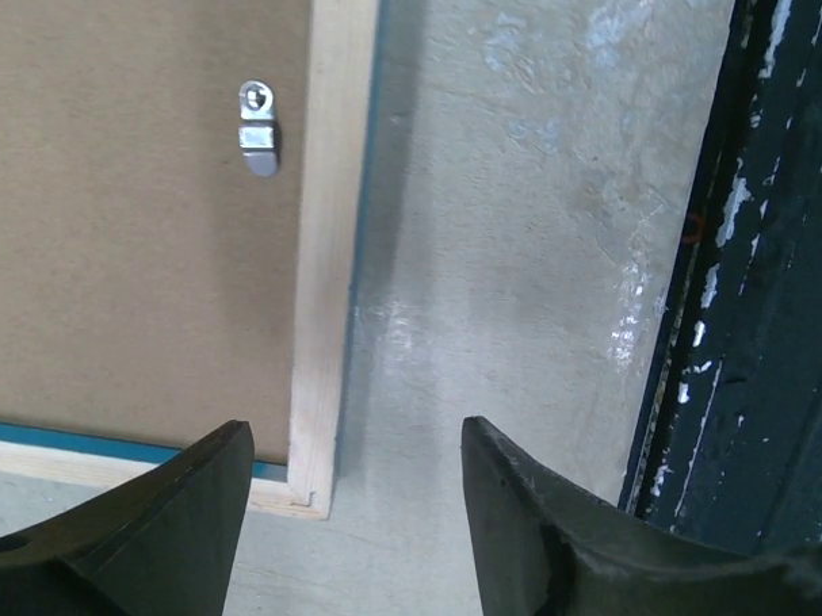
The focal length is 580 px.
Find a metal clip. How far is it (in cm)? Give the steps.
Location: (257, 100)
Edges: (253, 80), (260, 174)
Size in pixels = sqrt((260 - 253)^2 + (174 - 80)^2) = 94 px
Actual size: about 2.3 cm
Distance from the camera = focal length * actual size / size in pixels = 580 * 2.3 / 94 = 14.2 cm
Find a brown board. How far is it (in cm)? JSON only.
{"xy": [54, 240], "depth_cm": 17.0}
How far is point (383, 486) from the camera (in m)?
0.210
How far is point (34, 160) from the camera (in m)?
0.159
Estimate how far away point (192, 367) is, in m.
0.187
